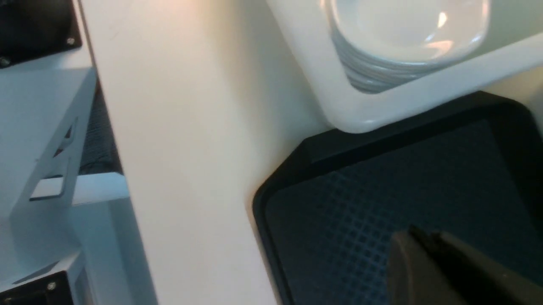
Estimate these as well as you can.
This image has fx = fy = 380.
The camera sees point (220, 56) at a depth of 16.0 in.
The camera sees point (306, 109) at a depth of 15.8 in.
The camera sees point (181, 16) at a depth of 16.3 in.
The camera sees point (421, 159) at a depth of 15.4 in.
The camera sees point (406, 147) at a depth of 15.5 in.
